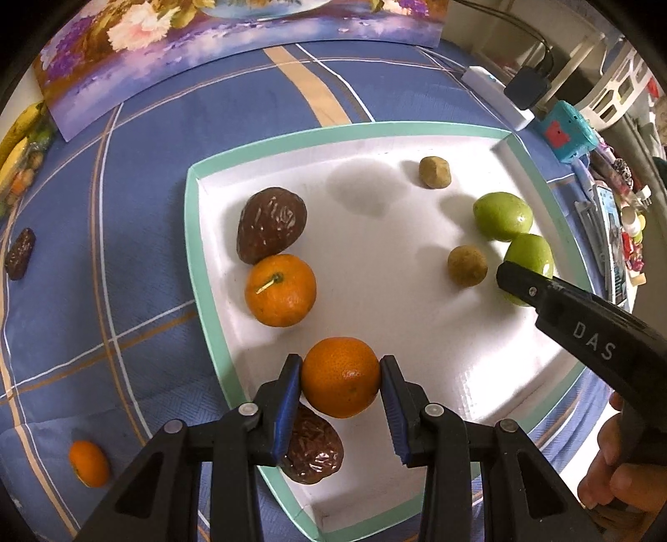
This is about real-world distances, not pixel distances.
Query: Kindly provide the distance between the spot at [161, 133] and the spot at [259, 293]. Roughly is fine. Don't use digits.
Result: Seven inches
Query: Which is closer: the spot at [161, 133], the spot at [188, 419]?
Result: The spot at [188, 419]
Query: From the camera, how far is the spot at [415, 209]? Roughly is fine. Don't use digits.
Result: Six inches
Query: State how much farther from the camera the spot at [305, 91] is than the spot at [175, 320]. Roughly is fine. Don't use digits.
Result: Two inches
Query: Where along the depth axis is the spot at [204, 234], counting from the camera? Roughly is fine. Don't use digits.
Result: Five inches
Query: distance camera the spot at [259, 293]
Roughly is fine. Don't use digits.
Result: Four inches
